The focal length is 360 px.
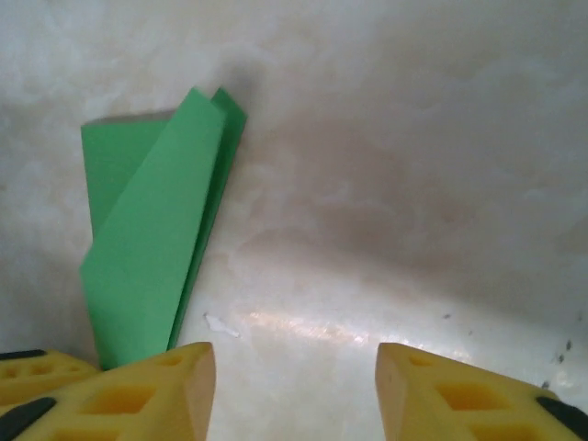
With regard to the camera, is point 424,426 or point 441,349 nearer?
point 424,426

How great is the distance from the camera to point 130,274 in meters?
0.15

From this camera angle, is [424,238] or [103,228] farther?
[103,228]

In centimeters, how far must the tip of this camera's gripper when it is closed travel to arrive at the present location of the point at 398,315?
4.3

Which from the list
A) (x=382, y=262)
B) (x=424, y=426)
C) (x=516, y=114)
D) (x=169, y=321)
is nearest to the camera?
(x=424, y=426)

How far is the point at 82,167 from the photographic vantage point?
161mm

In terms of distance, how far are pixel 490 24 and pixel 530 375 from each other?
100 millimetres

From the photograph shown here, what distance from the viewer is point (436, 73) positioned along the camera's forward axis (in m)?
0.10

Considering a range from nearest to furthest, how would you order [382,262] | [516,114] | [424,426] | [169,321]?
1. [424,426]
2. [516,114]
3. [382,262]
4. [169,321]

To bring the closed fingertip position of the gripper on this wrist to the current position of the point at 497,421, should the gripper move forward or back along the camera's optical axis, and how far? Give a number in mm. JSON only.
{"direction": "back", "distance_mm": 35}

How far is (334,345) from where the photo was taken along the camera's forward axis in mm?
130

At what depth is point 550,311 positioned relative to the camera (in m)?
0.10

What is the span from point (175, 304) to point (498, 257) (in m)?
0.12

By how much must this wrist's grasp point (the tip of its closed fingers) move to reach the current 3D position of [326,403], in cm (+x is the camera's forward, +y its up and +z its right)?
(4.2, -3.2, 1.2)

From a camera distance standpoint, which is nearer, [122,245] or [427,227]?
[427,227]

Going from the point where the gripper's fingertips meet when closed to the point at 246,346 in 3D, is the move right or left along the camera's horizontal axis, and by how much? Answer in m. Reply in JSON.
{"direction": "left", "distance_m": 0.020}

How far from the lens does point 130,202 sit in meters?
0.14

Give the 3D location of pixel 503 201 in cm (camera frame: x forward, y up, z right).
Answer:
(10.1, 0.6, 5.9)

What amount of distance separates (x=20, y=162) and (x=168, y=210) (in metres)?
0.10

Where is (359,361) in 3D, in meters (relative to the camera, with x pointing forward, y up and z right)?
(0.127, -0.048, 0.023)

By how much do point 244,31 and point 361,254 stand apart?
0.08 m

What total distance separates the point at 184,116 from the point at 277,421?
123 mm

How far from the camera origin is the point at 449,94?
0.10 metres

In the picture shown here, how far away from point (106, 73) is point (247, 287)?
4.11 inches

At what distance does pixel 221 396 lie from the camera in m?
0.15

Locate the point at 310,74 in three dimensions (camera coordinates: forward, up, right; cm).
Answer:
(11.5, 4.8, 0.5)

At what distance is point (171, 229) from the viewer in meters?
0.14
